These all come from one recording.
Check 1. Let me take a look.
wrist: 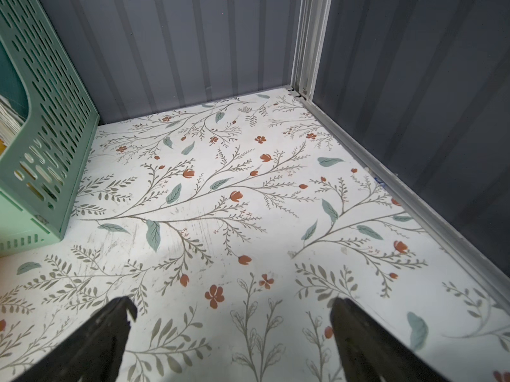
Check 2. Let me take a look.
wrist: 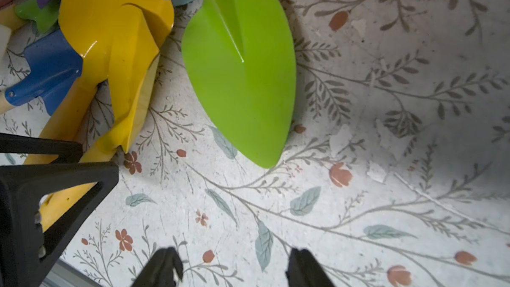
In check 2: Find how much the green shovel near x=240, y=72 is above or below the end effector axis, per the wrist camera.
Up by 23 mm
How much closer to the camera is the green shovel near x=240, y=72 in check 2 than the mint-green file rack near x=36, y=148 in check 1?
43 mm
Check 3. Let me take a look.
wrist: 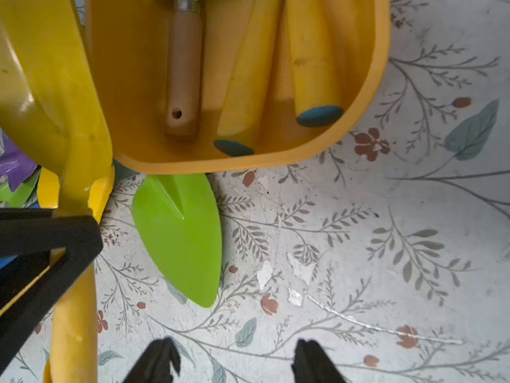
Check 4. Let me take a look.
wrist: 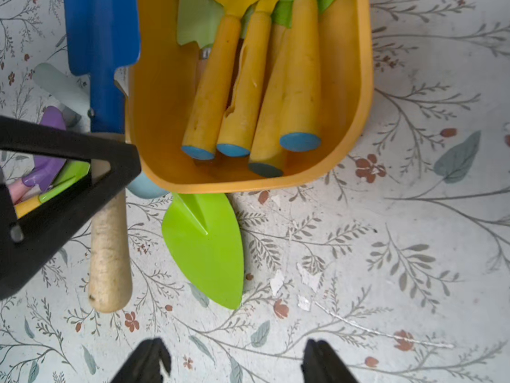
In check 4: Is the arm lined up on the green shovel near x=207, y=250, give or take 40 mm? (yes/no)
No
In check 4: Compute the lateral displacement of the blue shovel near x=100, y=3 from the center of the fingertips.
Left by 73 mm
